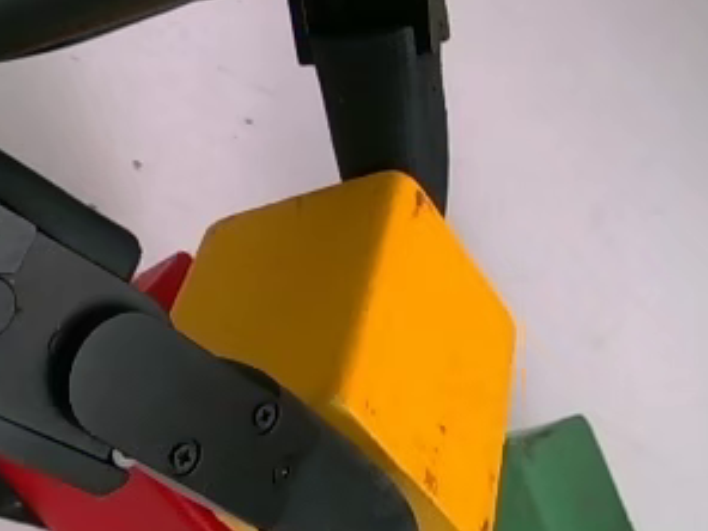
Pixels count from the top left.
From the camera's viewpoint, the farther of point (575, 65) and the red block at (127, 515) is point (575, 65).
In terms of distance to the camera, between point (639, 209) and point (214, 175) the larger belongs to point (639, 209).
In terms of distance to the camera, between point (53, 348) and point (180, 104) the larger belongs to point (180, 104).
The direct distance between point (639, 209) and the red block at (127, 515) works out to 37.1 cm.
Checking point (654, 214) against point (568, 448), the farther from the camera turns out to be point (654, 214).
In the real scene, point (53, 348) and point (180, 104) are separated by 19.9 cm, point to point.
